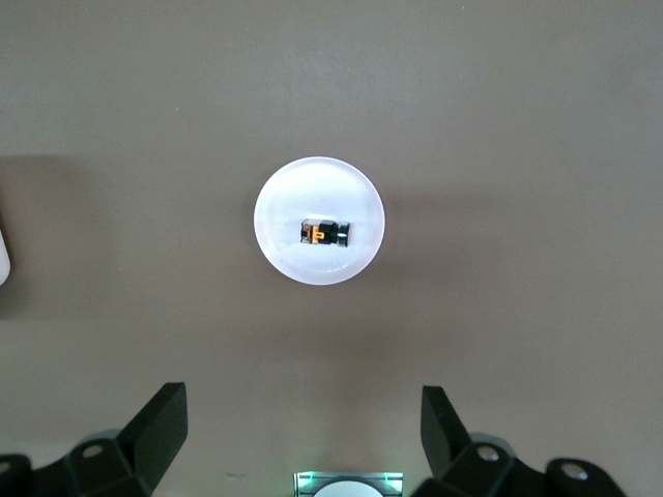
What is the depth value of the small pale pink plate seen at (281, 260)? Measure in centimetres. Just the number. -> 59.3
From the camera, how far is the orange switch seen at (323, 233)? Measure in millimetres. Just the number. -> 548
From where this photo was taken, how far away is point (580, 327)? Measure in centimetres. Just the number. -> 61.2
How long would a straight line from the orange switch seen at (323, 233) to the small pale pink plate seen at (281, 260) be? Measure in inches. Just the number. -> 3.4
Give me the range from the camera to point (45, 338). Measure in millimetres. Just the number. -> 656
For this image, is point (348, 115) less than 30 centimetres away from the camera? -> Nope
